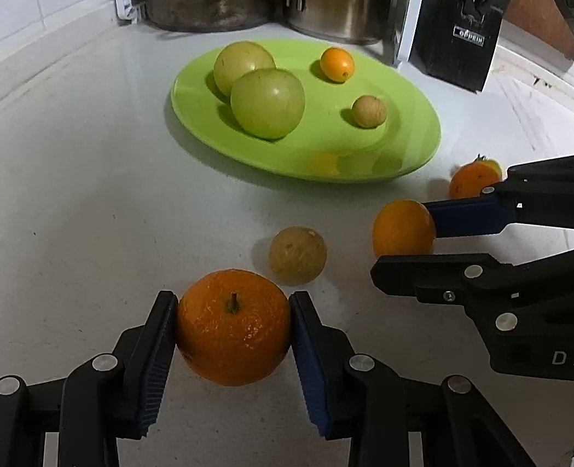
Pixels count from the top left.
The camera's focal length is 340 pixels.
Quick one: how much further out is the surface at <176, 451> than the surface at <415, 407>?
About 3.8 centimetres

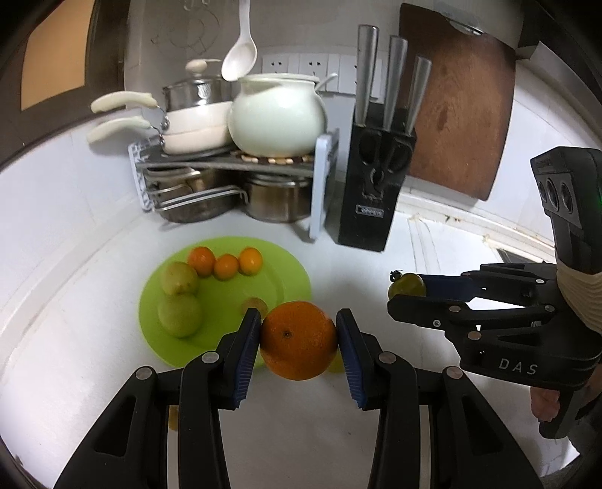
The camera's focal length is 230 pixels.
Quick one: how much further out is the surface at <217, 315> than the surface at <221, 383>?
About 18.6 centimetres

